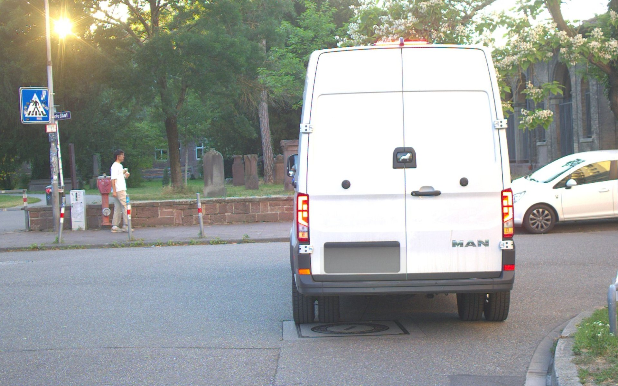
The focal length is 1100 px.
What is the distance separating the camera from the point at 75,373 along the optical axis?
8.41 m

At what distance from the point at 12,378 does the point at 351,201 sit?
3.11m

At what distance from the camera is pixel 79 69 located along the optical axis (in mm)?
41698

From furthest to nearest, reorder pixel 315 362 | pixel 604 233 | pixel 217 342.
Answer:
pixel 604 233 > pixel 217 342 > pixel 315 362

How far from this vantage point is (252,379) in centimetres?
812

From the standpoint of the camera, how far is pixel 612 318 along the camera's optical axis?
997 cm

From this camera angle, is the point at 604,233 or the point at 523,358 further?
the point at 604,233

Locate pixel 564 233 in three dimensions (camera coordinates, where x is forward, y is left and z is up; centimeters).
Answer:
(2208, -515, -89)

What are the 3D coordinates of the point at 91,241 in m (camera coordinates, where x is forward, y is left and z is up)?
(23.54, 4.59, -1.10)

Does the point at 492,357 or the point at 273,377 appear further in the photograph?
the point at 492,357

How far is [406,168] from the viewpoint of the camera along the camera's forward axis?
30.7 ft

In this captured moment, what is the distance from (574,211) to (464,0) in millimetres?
5072

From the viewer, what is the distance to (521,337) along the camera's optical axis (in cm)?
962

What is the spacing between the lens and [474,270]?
9.42m

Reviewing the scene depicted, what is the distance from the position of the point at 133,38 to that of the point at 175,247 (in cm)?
2142

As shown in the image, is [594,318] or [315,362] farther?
[594,318]

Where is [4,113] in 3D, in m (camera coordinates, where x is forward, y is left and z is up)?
(66.24, 18.20, 4.53)

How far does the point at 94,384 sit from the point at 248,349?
1745 mm

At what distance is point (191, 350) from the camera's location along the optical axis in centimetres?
926

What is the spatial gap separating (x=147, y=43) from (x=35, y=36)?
6.63 metres

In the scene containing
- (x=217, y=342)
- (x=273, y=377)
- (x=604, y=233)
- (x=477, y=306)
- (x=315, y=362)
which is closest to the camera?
(x=273, y=377)

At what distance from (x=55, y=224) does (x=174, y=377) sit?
18.6 meters

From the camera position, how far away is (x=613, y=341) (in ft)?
27.2
